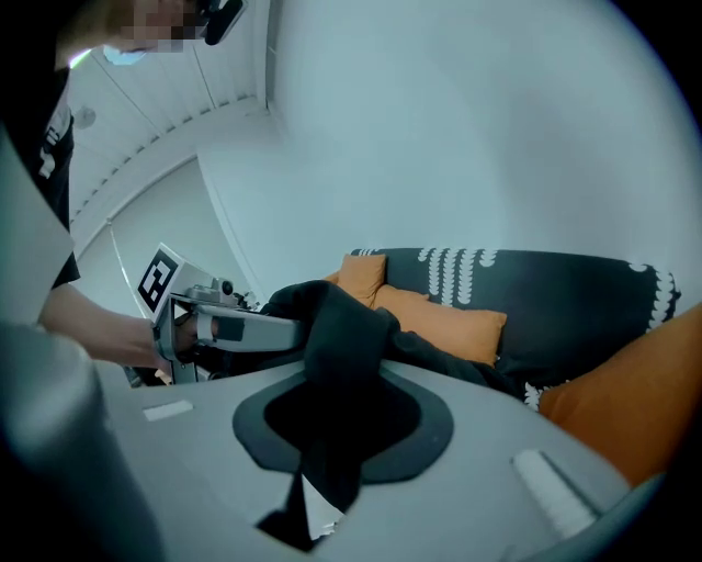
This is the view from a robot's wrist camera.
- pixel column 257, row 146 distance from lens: 1527 millimeters
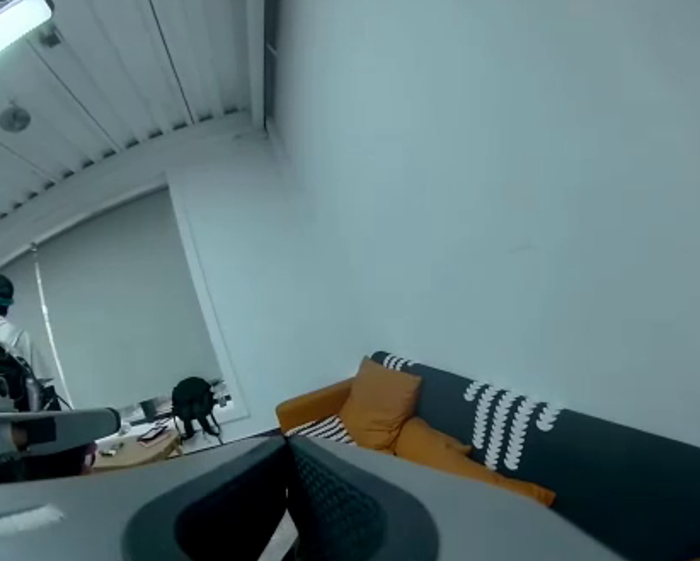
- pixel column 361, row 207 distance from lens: 1264 millimeters
